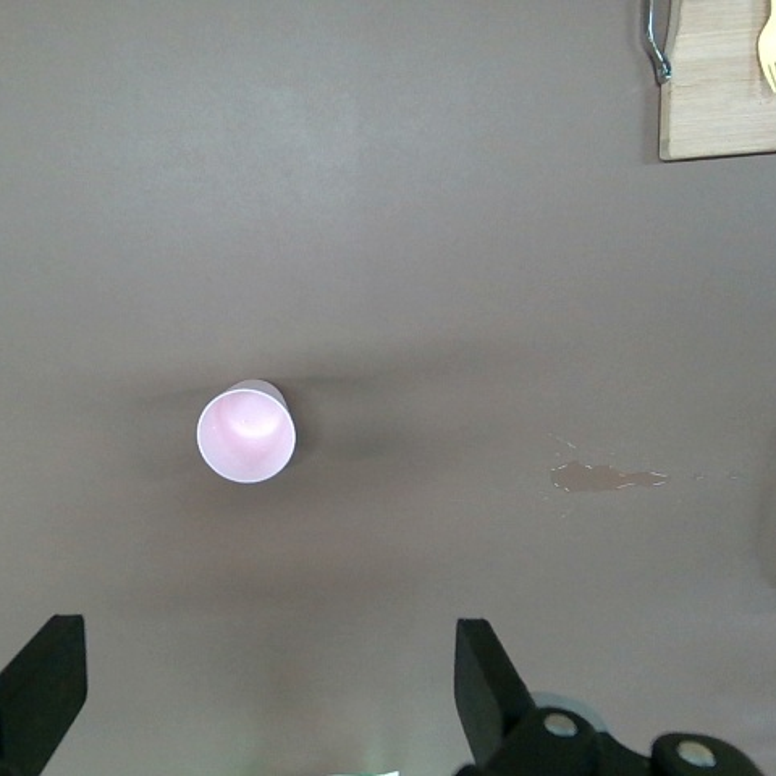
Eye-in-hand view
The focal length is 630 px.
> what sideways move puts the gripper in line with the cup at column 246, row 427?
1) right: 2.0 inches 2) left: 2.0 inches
2
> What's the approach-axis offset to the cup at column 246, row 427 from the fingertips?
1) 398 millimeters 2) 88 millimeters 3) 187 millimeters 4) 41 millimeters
1
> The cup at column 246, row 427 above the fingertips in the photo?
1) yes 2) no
1
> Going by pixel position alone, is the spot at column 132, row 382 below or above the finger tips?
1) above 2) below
1
